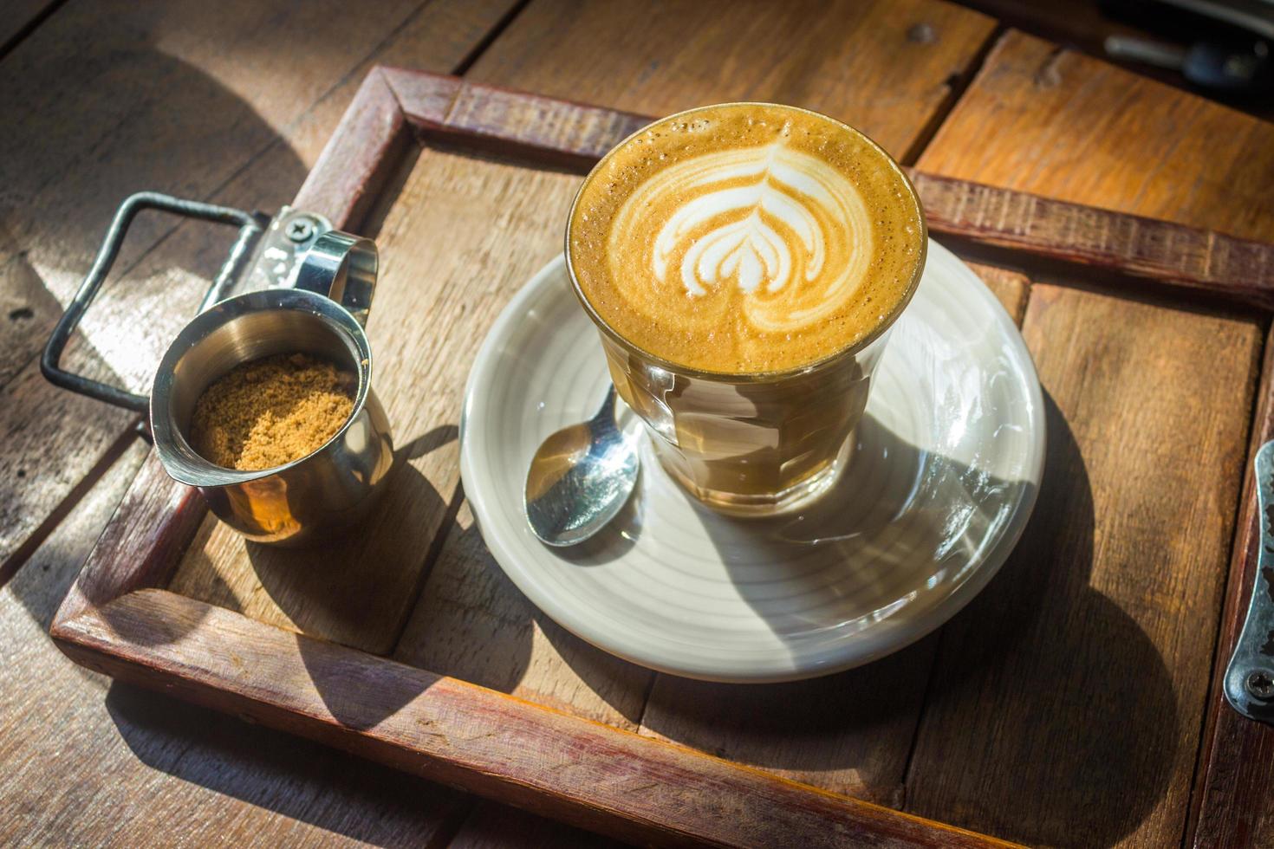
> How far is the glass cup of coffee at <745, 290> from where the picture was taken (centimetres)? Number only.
37.6
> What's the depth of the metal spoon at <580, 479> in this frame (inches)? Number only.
16.7
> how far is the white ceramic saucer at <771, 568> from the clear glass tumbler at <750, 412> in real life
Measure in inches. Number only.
1.9
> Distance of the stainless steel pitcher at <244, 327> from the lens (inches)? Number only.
16.5
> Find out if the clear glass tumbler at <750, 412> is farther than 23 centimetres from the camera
yes
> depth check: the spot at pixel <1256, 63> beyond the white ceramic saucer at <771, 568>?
yes
